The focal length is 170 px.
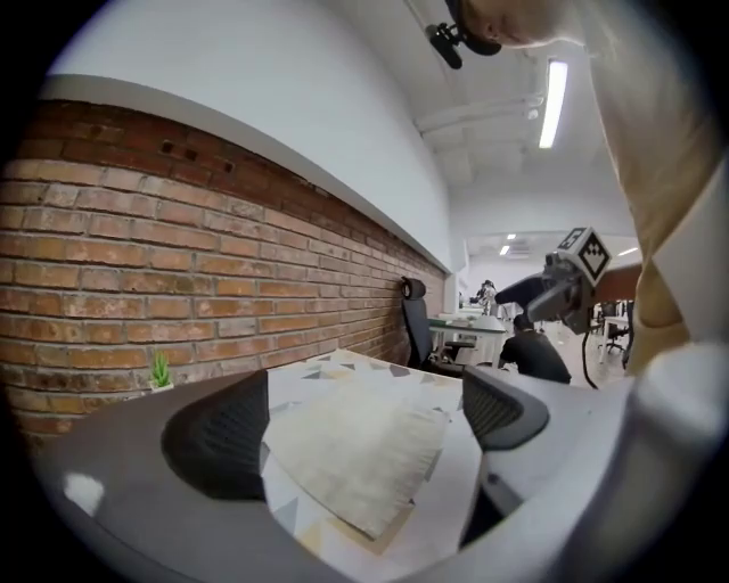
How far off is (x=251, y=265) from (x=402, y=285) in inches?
40.78

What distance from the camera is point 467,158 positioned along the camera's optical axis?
1.923 metres

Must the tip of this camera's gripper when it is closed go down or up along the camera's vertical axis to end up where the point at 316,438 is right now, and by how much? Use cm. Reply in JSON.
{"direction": "down", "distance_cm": 21.8}

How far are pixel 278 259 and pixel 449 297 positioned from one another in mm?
2824

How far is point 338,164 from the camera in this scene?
1.772 ft

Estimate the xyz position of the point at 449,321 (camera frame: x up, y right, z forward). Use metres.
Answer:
(-0.315, 0.816, 1.571)

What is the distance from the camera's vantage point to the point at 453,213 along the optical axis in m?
2.598

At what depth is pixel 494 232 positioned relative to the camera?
2.202 meters

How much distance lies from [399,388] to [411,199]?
1.187 m

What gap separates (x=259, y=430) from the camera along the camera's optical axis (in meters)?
0.079

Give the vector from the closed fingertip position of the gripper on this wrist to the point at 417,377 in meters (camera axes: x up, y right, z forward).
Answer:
(-0.230, 0.157, 0.394)

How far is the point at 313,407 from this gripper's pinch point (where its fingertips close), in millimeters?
346

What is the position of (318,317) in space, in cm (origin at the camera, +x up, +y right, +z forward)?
(-11.0, -19.3, 66.7)

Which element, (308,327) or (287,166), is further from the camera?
(308,327)

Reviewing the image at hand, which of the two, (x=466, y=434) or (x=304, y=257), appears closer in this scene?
(x=466, y=434)

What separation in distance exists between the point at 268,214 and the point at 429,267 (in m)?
1.885

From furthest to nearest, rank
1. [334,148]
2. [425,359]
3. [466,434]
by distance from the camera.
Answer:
[425,359] > [334,148] > [466,434]

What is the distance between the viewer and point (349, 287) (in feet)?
2.692

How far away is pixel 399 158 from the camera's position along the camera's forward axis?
97.2 cm

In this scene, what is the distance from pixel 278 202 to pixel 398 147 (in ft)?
3.168

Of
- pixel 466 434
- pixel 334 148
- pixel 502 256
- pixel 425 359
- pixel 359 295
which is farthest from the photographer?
pixel 502 256

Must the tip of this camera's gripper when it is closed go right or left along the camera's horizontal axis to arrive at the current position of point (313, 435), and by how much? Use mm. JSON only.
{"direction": "left", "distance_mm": 106}

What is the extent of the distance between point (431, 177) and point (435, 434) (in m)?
2.164

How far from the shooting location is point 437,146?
1.812 metres

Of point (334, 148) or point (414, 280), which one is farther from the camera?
point (414, 280)

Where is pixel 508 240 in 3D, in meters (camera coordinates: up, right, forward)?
(1.597, 4.629, 4.515)

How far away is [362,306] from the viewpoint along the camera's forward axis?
91.0 centimetres
